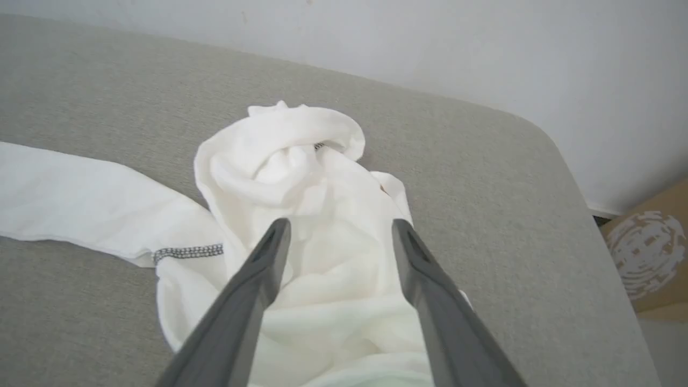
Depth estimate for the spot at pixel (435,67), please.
0.517 m
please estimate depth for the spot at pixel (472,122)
0.386 m
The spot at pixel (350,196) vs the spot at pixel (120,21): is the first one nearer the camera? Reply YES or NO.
YES
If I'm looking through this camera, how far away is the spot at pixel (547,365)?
0.196 m
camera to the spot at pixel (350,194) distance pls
0.192 m
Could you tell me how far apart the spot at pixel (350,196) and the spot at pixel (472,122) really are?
0.289 m
